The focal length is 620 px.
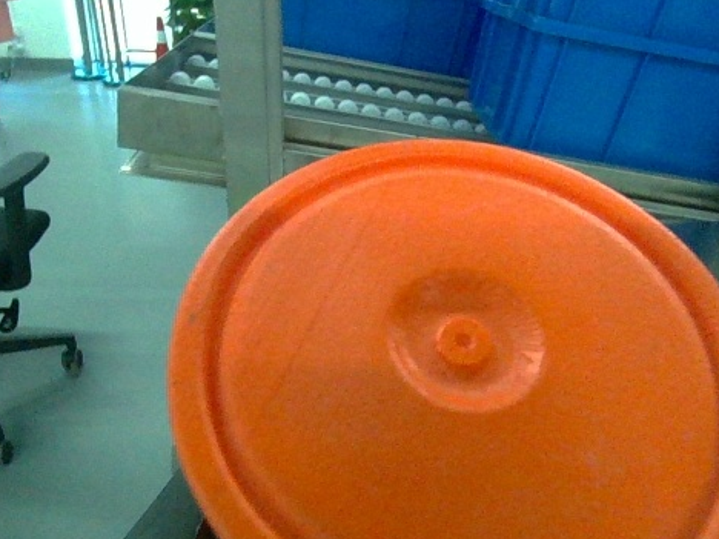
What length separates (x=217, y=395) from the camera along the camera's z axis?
0.209 feet

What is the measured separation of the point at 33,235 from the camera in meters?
1.54

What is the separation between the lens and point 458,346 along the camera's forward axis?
0.07 m

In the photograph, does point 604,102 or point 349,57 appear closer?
point 604,102

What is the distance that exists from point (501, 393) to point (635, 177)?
0.81m

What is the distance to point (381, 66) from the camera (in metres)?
1.17

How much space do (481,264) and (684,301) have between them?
0.02 m

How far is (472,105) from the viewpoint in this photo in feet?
3.36

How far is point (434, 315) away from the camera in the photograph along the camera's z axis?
67 millimetres

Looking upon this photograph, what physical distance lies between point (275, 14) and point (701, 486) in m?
0.65

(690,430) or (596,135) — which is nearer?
(690,430)

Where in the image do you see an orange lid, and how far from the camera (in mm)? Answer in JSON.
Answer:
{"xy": [467, 384], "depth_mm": 66}

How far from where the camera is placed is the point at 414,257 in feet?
0.22

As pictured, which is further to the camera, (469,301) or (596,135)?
(596,135)

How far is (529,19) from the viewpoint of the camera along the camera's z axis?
760mm

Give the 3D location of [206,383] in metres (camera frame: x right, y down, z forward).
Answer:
(-0.016, 0.012, 0.063)

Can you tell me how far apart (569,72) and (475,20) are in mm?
475

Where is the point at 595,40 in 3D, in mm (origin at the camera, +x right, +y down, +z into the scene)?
(278, -271, 746)
